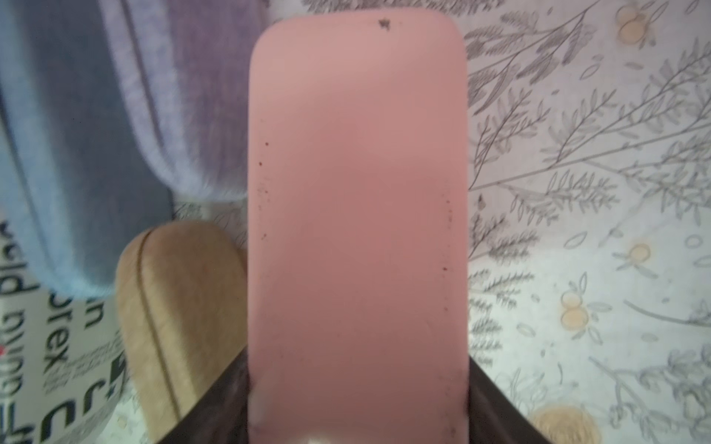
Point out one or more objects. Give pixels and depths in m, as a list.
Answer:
- salmon-pink smooth rectangular hard case (357,211): 0.072 m

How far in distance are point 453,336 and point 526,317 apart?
10.9cm

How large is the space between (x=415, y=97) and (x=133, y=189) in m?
0.140

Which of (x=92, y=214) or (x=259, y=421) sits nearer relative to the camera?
(x=259, y=421)

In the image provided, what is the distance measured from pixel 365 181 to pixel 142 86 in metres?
0.086

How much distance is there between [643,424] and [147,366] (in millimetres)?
275

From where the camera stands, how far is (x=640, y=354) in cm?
14.8

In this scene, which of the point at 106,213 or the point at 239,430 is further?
the point at 106,213

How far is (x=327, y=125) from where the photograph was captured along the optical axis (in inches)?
2.92

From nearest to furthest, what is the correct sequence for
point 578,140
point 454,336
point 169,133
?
point 454,336
point 169,133
point 578,140

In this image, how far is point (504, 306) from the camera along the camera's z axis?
5.74 inches

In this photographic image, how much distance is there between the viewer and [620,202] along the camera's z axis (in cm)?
13.8

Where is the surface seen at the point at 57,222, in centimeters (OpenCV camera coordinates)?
(-11.9, 0.1, 10.0)

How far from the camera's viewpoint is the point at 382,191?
72 millimetres

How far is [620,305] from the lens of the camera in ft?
0.472

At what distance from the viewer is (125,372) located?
159mm

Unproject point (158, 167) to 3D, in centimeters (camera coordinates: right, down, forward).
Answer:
(-7.6, -1.9, 9.8)

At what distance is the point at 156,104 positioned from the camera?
91mm
